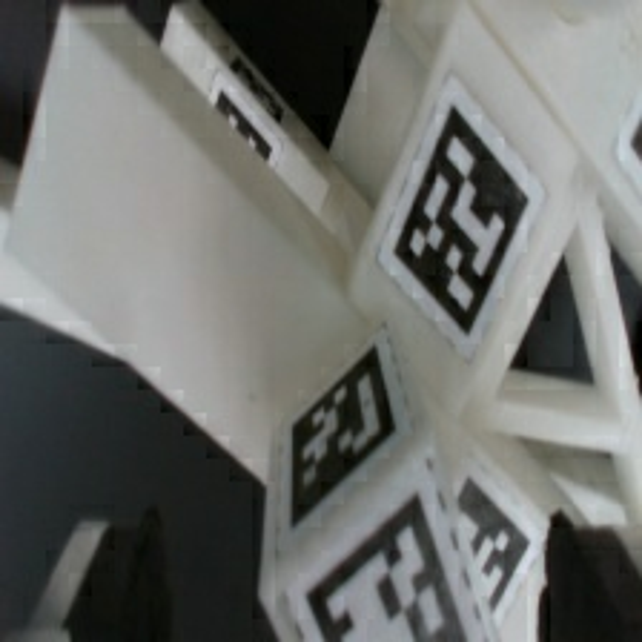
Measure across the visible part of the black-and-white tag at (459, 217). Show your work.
Real span ≈ 2.6 cm
Edge pixels: (403, 192), (524, 246)
Span in pixels = √((524 - 403)² + (246 - 192)²) = 133 px
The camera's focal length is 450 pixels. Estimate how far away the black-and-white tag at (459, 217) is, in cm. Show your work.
Distance from the camera = focal length × real span / span in pixels = 450 × 2.6 / 133 = 8.8 cm
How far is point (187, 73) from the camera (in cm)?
15.2
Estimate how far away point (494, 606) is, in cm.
11.2
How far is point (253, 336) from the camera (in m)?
0.093
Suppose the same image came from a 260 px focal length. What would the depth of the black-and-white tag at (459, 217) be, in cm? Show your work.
Distance from the camera = focal length × real span / span in pixels = 260 × 2.6 / 133 = 5.1 cm
